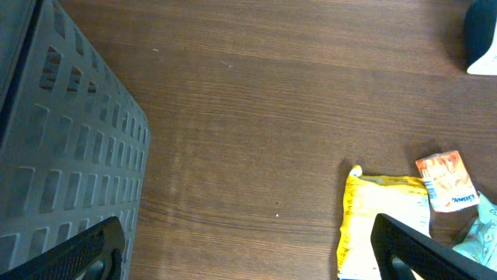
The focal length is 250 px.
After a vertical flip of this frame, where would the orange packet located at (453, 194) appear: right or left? Right
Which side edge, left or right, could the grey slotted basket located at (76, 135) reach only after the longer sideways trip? Right
